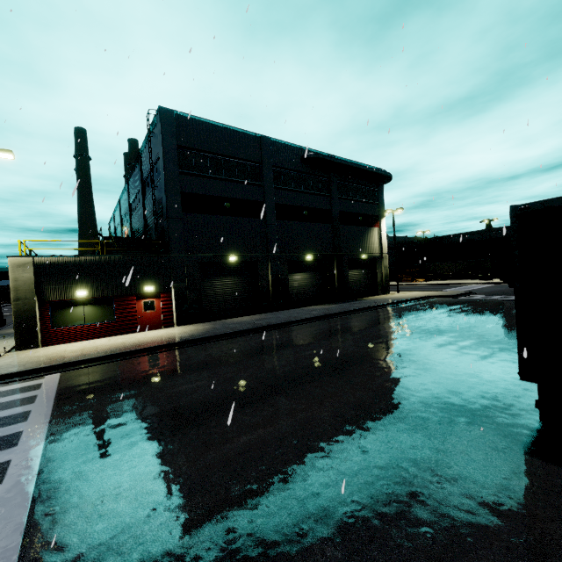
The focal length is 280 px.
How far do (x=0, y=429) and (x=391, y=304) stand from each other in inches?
959

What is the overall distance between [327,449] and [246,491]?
5.29ft

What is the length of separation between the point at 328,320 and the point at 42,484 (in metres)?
16.0

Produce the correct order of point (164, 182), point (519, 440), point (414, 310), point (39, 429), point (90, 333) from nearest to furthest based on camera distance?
point (519, 440), point (39, 429), point (90, 333), point (164, 182), point (414, 310)

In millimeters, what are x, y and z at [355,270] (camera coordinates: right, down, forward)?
(8165, -1111, 30922)

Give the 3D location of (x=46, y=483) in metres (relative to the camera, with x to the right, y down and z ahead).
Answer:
(-3.91, 3.37, 4.67)

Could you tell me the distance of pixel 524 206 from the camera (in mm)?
4438

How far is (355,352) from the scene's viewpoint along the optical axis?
36.3 ft

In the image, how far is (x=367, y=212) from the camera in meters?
31.9

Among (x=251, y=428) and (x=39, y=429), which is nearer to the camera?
(x=251, y=428)

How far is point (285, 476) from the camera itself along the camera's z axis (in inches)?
175

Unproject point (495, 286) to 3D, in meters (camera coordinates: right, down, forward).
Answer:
(28.20, 0.75, 36.91)

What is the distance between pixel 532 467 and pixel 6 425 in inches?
428

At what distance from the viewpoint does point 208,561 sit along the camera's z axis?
3.18 m

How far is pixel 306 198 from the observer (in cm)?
2664

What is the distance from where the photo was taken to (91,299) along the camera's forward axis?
1662 cm

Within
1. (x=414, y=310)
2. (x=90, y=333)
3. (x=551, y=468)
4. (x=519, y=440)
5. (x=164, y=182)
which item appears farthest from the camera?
(x=414, y=310)

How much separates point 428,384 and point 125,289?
17.2m

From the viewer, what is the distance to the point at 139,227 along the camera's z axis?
2867 centimetres

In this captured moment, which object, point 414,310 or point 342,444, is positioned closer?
point 342,444

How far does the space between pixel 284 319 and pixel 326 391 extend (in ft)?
38.6

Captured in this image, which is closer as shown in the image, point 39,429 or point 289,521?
point 289,521

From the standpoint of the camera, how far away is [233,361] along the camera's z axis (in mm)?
10992
